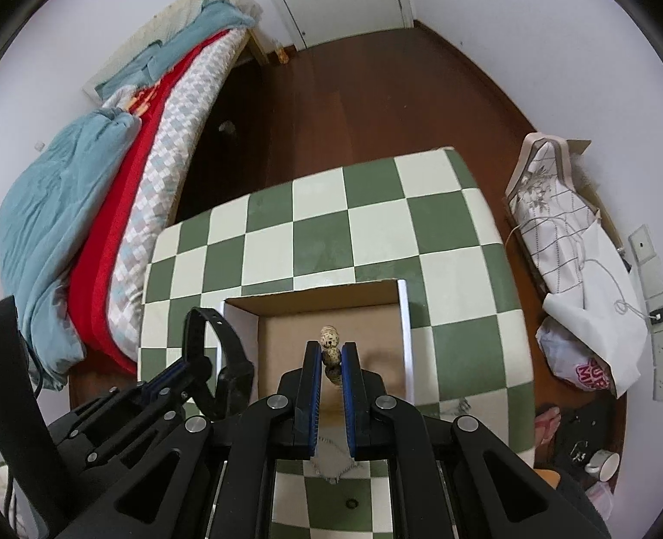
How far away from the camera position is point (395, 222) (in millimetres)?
314

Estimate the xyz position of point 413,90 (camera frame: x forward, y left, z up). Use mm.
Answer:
(1033, -394, 872)

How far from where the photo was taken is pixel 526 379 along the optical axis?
0.683 ft

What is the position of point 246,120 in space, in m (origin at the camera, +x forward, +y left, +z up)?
(1.295, 0.484, 0.858)

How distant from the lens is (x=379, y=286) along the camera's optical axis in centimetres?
23.4

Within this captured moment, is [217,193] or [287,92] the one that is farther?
[287,92]

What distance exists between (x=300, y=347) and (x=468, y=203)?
269 millimetres

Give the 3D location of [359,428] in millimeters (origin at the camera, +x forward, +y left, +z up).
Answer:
(67, -8, -46)

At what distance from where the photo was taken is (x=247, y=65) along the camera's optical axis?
166.5 cm

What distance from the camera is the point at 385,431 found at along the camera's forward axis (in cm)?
6.6

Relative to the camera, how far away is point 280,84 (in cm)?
136.8

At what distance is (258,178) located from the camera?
106.3cm

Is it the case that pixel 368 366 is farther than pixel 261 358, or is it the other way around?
pixel 261 358

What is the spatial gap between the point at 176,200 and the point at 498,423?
77.5 centimetres

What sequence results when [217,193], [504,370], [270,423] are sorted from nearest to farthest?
[270,423]
[504,370]
[217,193]

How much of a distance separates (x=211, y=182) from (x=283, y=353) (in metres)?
1.14

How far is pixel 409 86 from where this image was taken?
1052 millimetres

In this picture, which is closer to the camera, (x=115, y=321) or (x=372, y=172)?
(x=372, y=172)

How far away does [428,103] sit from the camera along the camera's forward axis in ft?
3.21

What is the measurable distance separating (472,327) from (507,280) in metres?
0.07

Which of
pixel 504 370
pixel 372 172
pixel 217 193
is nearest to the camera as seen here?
pixel 504 370

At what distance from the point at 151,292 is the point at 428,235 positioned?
1.506 feet

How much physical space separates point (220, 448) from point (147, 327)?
0.43 metres
